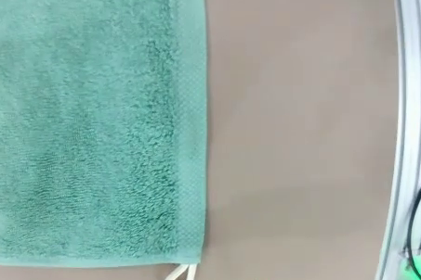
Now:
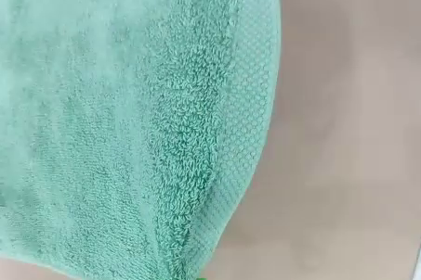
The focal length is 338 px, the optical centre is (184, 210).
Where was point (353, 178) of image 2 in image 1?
[298, 162]
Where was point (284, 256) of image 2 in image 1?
[225, 254]
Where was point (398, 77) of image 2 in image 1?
[345, 45]
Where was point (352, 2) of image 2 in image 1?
out of view
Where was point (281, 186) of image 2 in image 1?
[213, 176]
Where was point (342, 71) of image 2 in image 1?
[277, 42]
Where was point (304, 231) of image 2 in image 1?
[245, 225]
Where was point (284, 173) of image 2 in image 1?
[216, 161]
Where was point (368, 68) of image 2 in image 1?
[308, 36]
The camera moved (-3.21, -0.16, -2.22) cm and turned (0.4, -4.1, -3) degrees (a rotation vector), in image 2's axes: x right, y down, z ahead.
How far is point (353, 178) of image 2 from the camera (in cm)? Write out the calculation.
Match in image 1: (298, 162)
Lens distortion: too large to triangulate
Estimated depth ≈ 21.2 cm
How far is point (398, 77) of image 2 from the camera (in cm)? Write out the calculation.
Match in image 1: (345, 45)
Lens distortion: too large to triangulate
Estimated depth ≈ 18.3 cm
